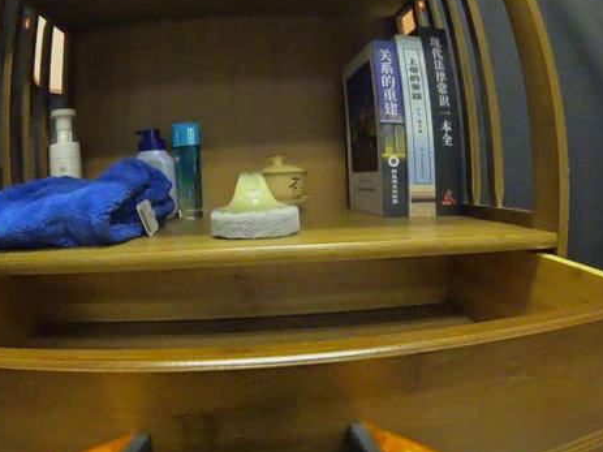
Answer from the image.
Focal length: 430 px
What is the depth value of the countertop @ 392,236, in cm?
Approx. 35.3 cm
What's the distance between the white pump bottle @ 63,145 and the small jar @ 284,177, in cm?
Approx. 31.2 cm
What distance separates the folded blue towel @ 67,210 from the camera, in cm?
Approx. 31.6 cm
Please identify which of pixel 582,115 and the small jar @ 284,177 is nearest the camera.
The small jar @ 284,177
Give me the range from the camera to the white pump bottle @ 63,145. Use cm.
Approx. 51.6 cm
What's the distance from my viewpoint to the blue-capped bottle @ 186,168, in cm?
Approx. 56.4 cm
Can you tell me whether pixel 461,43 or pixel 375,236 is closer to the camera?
Pixel 375,236
